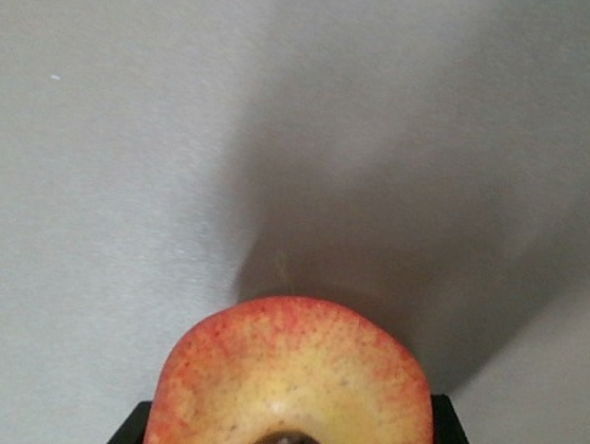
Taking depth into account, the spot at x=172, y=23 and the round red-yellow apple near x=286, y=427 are 10.7 centimetres apart.
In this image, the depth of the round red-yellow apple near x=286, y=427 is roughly 12.0 centimetres.
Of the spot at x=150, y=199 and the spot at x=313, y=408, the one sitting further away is the spot at x=150, y=199.
